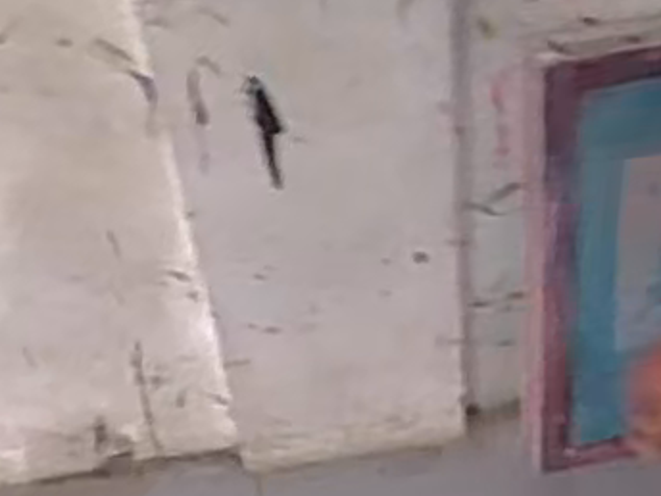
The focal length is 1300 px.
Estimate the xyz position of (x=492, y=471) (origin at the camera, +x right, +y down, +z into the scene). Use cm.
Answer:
(21.0, 28.8, 169.3)

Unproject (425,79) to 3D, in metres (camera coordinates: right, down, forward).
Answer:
(0.093, -0.165, 1.270)

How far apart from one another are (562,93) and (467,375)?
0.473 meters

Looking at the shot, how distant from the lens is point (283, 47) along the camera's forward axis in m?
1.204

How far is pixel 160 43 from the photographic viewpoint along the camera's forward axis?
117.1 cm

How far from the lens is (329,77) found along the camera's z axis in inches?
48.90

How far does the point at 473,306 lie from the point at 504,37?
0.429m

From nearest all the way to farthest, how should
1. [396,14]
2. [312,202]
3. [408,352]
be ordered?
[396,14] → [312,202] → [408,352]

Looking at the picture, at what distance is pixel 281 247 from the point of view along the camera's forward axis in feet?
4.622

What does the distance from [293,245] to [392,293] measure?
150mm

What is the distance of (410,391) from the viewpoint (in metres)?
1.625

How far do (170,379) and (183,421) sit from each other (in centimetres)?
9.1

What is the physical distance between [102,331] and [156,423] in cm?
20.5

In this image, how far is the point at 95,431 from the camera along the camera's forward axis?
169.1 cm

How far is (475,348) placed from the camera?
1.605 m

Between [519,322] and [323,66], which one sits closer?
[323,66]

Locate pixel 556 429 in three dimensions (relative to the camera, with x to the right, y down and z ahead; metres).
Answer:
(0.279, 0.224, 1.616)

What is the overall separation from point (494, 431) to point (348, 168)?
51.8cm

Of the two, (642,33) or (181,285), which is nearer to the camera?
(642,33)

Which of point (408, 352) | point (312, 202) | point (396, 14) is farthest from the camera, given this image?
point (408, 352)

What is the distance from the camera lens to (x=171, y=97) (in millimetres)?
1223

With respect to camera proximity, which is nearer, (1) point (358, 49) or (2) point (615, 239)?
(1) point (358, 49)

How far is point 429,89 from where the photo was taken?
50.38 inches
